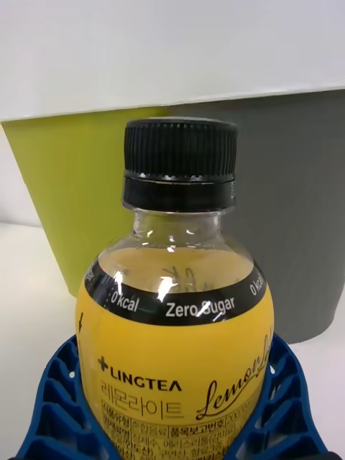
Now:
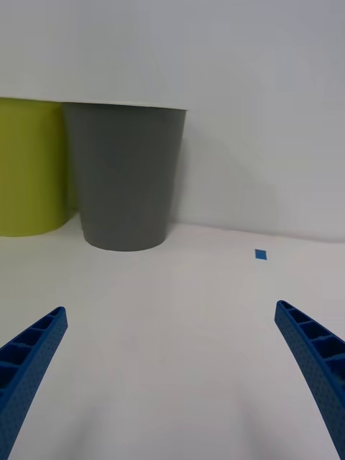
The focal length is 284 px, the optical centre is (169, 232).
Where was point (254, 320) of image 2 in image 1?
out of view
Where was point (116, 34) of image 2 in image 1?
out of view
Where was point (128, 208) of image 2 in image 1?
[291, 281]
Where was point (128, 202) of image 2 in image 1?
[293, 271]
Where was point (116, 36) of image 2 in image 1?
out of view
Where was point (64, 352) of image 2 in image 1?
out of view
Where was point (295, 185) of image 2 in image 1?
out of view
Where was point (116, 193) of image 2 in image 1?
[273, 258]
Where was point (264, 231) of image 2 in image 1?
out of view
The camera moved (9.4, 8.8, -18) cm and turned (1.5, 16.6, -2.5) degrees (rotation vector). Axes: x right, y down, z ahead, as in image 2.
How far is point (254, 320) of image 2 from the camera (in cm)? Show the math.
Same point in image 1: out of view, so can't triangulate
Depth: about 33.2 cm
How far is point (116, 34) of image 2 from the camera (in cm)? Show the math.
Same point in image 1: out of view, so can't triangulate
Depth: about 49.3 cm
